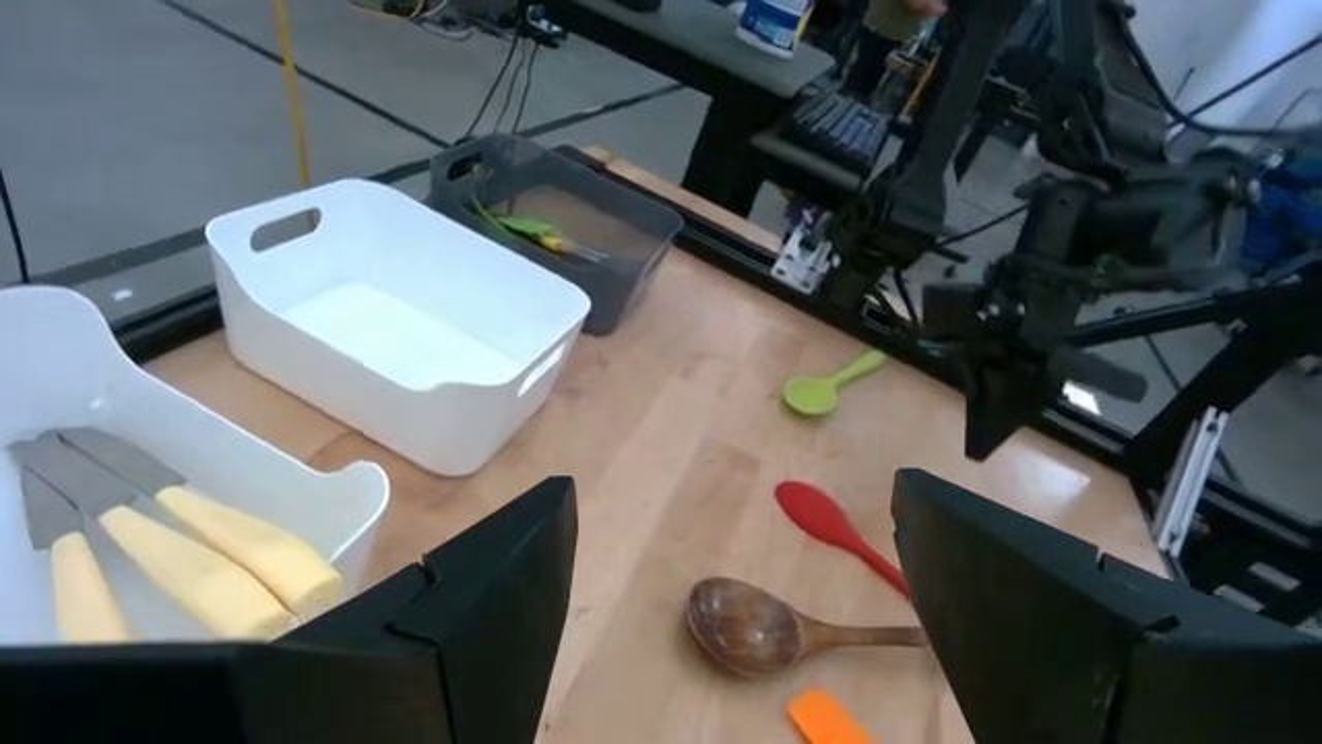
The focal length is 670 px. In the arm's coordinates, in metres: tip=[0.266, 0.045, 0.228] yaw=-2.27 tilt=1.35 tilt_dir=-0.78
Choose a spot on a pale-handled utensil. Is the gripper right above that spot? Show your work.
Pale-handled utensil: at (89, 618)
Where the gripper would land: below the image
Offset right in the image ≈ -0.149 m
Offset up in the image ≈ 0.055 m
Image right, in the arm's axes = (cos(yaw), sin(yaw)) = (cos(-2.27), sin(-2.27)) = (-0.644, -0.765)
Image up, in the arm's axes = (-sin(yaw), cos(yaw)) = (0.765, -0.644)
Move = offset right × image right + offset up × image up = -0.149 × (-0.644, -0.765) + 0.055 × (0.765, -0.644) = (0.138, 0.079) m
Target = tip + move = (0.266, 0.045) + (0.138, 0.079) = (0.404, 0.124) m
Distance to move = √(0.138² + 0.079²) = 0.159 m
Lined up (within 0.02 m)? 0.159 ≥ 0.02, so no
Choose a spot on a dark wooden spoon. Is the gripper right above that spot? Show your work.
Dark wooden spoon: at (754, 633)
Where the gripper would land: below the image
Offset right in the image ≈ 0.116 m
Offset up in the image ≈ 0.139 m
Image right, in the arm's axes = (cos(yaw), sin(yaw)) = (cos(-2.27), sin(-2.27)) = (-0.644, -0.765)
Image up, in the arm's axes = (-sin(yaw), cos(yaw)) = (0.765, -0.644)
Move = offset right × image right + offset up × image up = 0.116 × (-0.644, -0.765) + 0.139 × (0.765, -0.644) = (0.032, -0.178) m
Target = tip + move = (0.266, 0.045) + (0.032, -0.178) = (0.298, -0.133) m
Distance to move = √(0.032² + (-0.178)²) = 0.181 m
Lined up (within 0.02 m)? 0.181 ≥ 0.02, so no
